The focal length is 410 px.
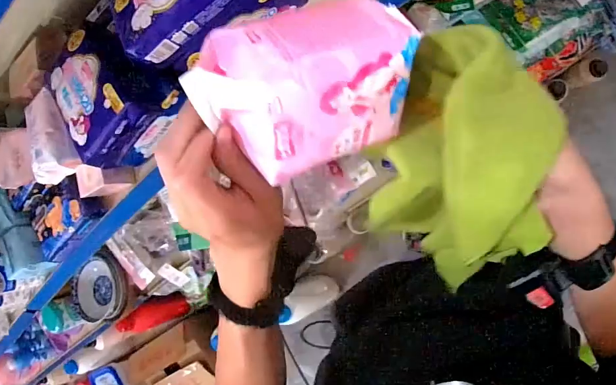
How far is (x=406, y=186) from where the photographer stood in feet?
0.879

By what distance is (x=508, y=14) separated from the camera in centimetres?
63.0

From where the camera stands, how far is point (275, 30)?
200 millimetres

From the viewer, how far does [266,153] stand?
8.91 inches

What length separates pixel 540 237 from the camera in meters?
0.255

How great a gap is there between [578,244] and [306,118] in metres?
0.227

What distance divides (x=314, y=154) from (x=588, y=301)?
265 millimetres

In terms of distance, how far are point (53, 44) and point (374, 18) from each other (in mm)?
444

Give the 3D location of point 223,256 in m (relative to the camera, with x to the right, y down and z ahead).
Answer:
(-0.064, 0.047, 0.296)

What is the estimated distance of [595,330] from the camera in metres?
0.286

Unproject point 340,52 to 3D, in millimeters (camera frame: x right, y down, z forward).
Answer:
(16, -71, 197)

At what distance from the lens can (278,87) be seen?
7.50 inches

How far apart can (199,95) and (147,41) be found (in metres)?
0.237

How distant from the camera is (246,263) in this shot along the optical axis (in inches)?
11.38

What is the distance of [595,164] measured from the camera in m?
1.084

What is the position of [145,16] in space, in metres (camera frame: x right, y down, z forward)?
(-0.169, -0.180, 0.364)
